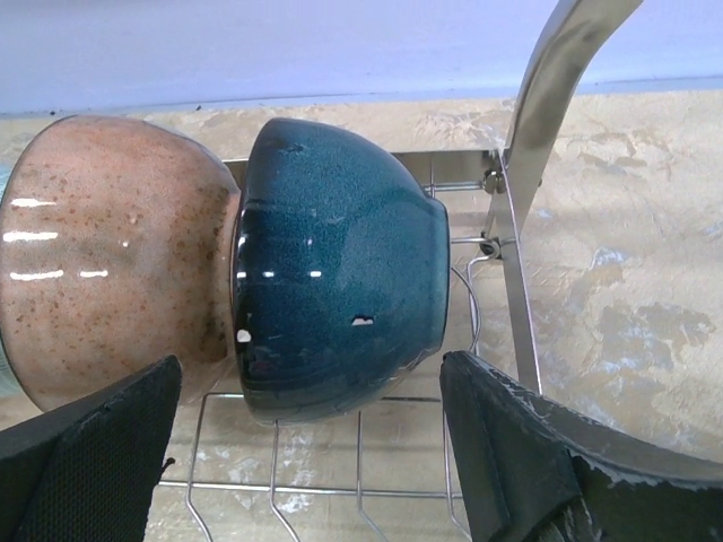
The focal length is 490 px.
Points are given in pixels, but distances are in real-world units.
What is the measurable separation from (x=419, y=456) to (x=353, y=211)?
0.16 m

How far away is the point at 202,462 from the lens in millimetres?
261

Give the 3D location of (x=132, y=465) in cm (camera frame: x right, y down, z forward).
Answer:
(-5.1, 4.4, 10.6)

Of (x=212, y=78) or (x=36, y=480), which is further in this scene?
(x=212, y=78)

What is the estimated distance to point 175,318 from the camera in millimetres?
161

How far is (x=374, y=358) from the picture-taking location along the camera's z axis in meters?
0.16

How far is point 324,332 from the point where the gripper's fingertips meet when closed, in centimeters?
0.8

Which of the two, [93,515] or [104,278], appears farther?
[104,278]

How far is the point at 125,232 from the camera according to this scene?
153mm

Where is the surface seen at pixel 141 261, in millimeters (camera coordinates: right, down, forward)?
(-71, -3, 154)

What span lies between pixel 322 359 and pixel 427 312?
0.04 meters

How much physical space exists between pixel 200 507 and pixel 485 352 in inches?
6.90

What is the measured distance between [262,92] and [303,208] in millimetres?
303

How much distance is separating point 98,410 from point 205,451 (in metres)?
0.19

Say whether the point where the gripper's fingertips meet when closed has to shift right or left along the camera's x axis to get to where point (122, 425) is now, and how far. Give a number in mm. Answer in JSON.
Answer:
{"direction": "left", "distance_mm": 38}

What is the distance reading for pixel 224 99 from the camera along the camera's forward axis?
419 millimetres

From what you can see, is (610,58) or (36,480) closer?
(36,480)

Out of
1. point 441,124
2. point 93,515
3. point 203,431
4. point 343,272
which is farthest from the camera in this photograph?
point 441,124

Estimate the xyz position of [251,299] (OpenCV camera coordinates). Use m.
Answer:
(-0.033, 0.009, 0.143)

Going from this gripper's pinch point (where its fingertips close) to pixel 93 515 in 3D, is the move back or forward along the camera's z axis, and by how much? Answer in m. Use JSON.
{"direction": "back", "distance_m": 0.059}

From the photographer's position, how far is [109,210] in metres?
0.15

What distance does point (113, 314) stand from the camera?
5.93 inches

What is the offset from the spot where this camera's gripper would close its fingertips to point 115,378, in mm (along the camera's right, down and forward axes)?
(-69, 9, 10)

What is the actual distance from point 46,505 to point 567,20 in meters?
0.19

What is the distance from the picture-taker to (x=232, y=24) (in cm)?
36.2

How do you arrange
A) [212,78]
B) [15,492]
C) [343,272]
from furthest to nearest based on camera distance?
1. [212,78]
2. [343,272]
3. [15,492]

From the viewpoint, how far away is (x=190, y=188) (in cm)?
17.1
